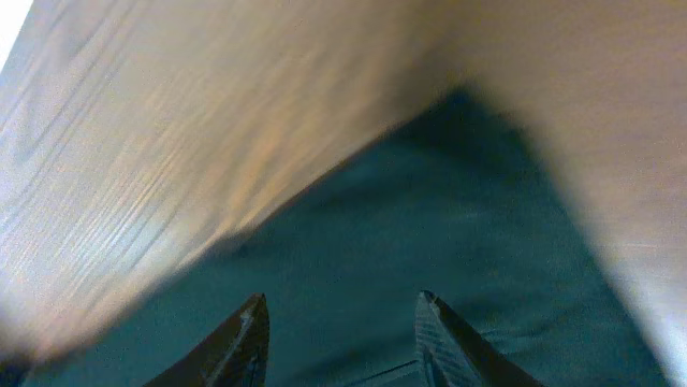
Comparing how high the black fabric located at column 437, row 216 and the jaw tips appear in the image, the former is higher.
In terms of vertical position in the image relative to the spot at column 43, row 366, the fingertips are further up.
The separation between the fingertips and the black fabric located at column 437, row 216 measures 0.110m.
